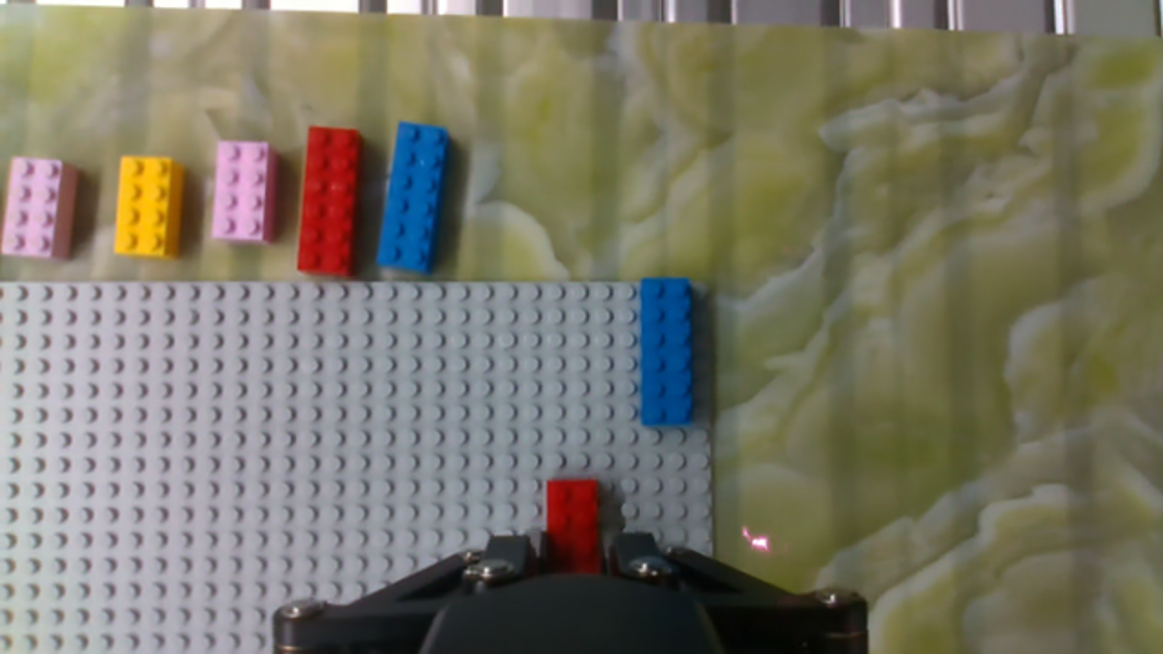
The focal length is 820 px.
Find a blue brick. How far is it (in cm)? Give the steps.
Position in the image: (667, 351)
Endpoints: (666, 278), (666, 426)
Apparent span = 426 - 278 = 148 px
Real span ≈ 4.7 cm
Depth = focal length * real span / apparent span = 820 * 4.7 / 148 = 26.0 cm
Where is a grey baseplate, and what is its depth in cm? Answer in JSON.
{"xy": [271, 455], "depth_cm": 26.6}
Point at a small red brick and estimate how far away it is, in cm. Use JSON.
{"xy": [575, 509], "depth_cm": 25.8}
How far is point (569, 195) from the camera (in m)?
0.28
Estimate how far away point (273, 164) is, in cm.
27.1
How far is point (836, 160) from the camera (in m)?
0.28
